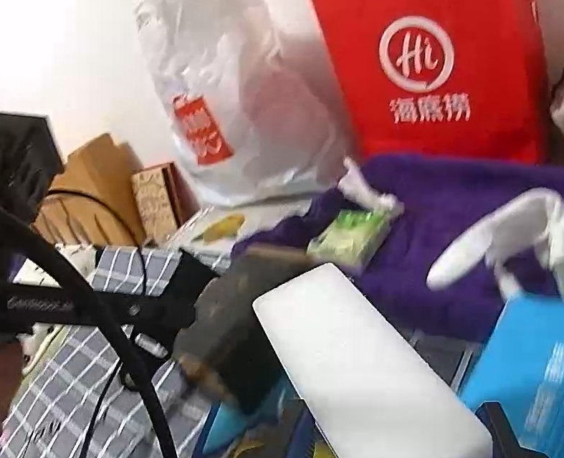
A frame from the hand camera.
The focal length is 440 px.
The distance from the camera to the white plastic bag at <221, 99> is 51.4 cm.
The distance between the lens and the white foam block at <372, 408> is 10.3 cm.
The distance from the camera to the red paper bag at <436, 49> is 41.4 cm.
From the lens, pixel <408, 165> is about 49.2 cm away.
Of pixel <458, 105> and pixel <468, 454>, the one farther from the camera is pixel <458, 105>.
